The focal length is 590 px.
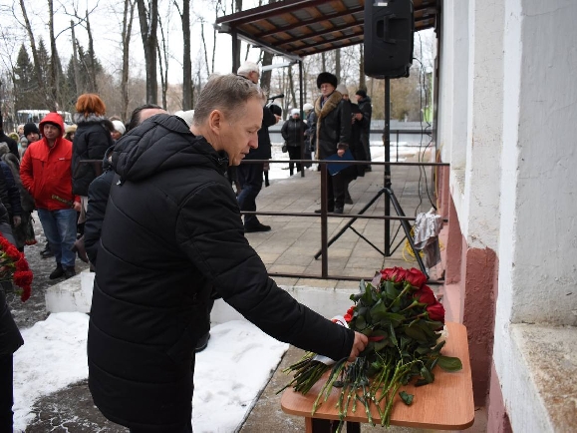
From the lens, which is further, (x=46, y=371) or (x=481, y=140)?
(x=46, y=371)

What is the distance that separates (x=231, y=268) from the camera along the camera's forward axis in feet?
5.77

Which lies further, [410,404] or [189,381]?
[189,381]

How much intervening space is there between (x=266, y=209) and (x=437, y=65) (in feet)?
11.3

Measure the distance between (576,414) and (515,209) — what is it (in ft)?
2.07

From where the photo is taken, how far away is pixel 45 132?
240 inches

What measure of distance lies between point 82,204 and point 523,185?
4837 millimetres

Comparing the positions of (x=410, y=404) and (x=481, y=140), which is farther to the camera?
(x=481, y=140)

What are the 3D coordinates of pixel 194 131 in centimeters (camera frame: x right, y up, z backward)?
(-31, 28, -198)

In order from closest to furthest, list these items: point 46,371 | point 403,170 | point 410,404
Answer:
point 410,404 → point 46,371 → point 403,170

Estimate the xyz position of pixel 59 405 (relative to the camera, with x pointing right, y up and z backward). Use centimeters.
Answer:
(-147, -121, -379)

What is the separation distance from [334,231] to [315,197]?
2.91m

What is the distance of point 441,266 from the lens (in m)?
4.71

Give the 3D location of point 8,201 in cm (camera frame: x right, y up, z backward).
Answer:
(-237, 13, -500)

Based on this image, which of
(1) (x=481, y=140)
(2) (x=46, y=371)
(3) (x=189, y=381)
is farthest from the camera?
(2) (x=46, y=371)

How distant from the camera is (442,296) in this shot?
4.30 metres

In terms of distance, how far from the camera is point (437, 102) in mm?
9343

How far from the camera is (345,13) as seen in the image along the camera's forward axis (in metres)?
8.29

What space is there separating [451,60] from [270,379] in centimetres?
263

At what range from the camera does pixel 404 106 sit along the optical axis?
53.1 meters

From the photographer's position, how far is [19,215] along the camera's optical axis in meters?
5.23

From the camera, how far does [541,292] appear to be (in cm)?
177

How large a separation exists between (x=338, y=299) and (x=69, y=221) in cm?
332
